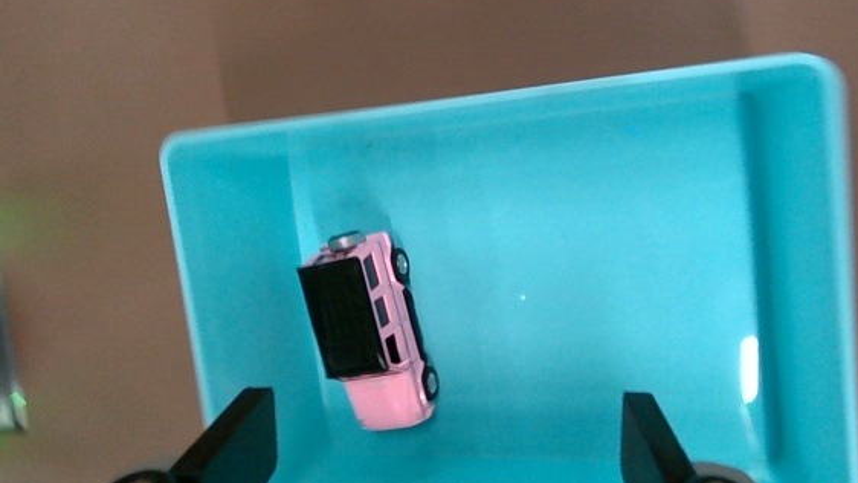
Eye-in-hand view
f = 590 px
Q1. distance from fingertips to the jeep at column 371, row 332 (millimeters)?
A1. Approximately 193 millimeters.

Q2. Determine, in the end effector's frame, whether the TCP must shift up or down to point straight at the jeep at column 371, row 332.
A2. Go down.

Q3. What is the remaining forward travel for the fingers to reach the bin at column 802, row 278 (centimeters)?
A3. It's 12.6 centimeters.

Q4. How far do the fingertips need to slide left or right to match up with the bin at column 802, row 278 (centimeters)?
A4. 16.5 centimeters right, roughly.

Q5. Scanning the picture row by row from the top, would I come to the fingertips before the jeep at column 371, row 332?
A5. No.

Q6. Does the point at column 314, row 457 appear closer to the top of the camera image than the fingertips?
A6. No.

